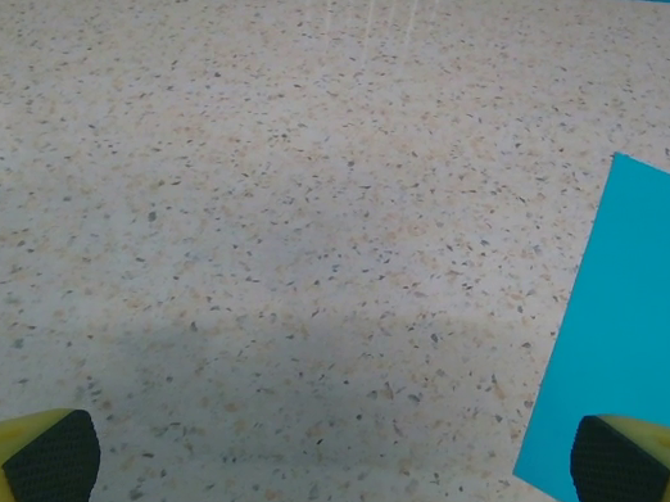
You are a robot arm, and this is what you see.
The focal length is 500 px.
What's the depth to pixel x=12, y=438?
approximately 7.6 cm
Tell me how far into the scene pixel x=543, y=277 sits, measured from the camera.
approximately 21.3 cm
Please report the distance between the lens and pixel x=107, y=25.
approximately 29.7 cm
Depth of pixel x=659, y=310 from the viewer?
approximately 21.1 cm
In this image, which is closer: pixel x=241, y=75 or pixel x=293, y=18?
pixel x=241, y=75
